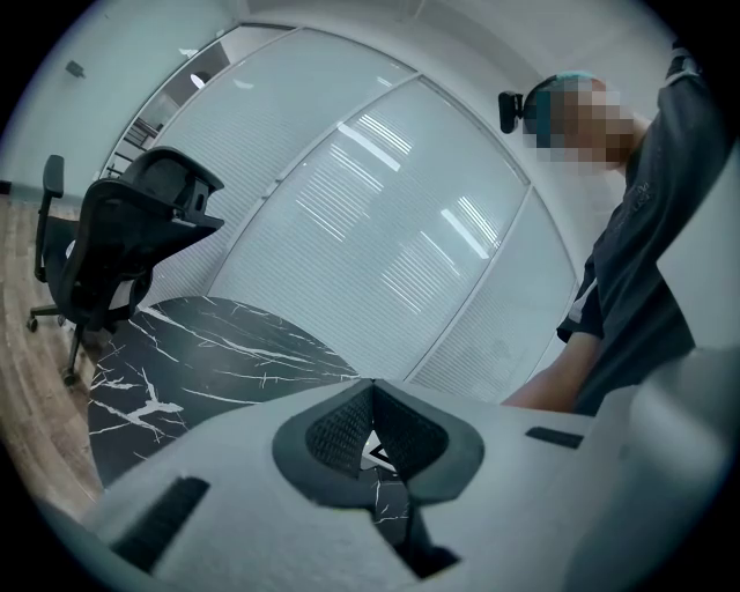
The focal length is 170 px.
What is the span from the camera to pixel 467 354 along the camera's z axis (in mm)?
923

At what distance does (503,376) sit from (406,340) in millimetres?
883

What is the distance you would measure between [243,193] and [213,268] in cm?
37.1

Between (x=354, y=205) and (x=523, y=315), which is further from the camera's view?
(x=523, y=315)

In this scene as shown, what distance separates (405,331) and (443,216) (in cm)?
60.4

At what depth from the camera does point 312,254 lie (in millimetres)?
724

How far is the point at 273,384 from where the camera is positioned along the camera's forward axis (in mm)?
362

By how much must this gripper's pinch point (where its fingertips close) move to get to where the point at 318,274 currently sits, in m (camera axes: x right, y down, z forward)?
(-0.235, -0.144, 0.627)

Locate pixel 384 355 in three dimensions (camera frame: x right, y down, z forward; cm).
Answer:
(6.6, 29.4, 82.7)

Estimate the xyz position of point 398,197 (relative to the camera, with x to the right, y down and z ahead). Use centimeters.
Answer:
(12.9, -46.3, 75.2)

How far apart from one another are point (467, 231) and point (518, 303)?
0.623 meters

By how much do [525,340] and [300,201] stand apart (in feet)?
5.469

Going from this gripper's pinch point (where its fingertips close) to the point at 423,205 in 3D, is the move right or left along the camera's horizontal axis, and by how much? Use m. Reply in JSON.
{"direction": "right", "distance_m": 0.248}

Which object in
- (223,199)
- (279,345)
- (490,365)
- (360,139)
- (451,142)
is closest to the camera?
(279,345)

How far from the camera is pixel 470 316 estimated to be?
0.888 metres

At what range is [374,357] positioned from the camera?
819 mm

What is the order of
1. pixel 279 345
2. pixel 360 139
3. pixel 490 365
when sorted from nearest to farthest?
1. pixel 279 345
2. pixel 360 139
3. pixel 490 365

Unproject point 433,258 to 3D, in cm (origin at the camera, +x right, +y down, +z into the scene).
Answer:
(30.1, -18.0, 81.1)

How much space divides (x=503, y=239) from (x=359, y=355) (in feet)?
3.455

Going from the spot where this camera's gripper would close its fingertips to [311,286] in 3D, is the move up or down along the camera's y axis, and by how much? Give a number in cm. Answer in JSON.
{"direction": "up", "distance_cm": 9.4}

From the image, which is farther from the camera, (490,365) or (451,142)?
(490,365)

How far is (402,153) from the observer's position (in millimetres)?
727

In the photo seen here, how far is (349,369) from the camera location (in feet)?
2.383

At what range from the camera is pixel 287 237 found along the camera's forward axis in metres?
0.697

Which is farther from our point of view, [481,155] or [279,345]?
[481,155]

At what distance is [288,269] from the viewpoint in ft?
2.345

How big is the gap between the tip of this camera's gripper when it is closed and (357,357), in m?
0.740
